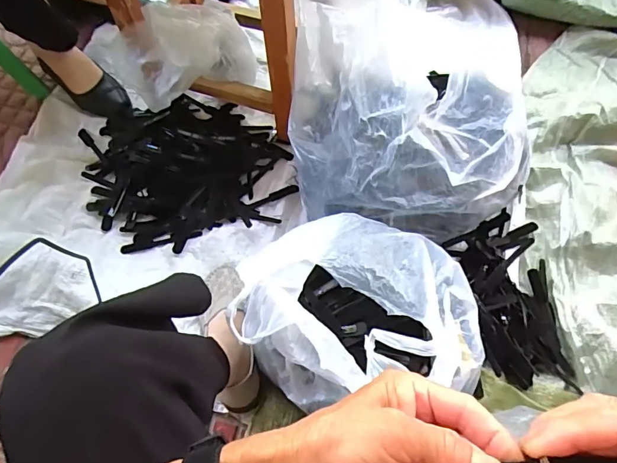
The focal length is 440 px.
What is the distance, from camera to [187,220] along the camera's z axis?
0.740 metres

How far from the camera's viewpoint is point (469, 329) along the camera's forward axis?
1.759ft

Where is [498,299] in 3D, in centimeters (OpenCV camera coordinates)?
(28.7, 10.3, 66.4)

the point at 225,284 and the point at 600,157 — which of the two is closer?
the point at 225,284

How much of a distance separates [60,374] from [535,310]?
0.642 meters

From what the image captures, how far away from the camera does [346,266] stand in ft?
1.815

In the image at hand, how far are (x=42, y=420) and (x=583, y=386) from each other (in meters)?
0.676

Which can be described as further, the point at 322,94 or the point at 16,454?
the point at 322,94

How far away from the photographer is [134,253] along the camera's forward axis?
2.423ft

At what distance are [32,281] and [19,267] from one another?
33mm

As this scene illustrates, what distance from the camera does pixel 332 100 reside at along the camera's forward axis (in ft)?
2.242

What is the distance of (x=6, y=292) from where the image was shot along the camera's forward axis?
704 millimetres

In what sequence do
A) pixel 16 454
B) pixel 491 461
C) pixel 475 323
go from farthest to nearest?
pixel 475 323
pixel 16 454
pixel 491 461

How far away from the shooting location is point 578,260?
0.708 metres

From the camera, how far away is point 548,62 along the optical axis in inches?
35.25

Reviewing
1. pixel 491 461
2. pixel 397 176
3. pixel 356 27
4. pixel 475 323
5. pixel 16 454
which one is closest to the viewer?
pixel 491 461

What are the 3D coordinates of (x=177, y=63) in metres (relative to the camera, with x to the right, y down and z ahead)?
(-0.189, -0.241, 0.634)

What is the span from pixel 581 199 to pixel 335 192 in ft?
1.392

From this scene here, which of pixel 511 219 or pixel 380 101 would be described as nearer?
pixel 380 101

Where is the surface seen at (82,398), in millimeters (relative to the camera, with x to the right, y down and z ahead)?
(-143, 106, 275)

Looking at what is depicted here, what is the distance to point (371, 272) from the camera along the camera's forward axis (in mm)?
560

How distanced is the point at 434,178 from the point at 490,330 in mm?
237

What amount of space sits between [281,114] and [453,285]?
40.3cm
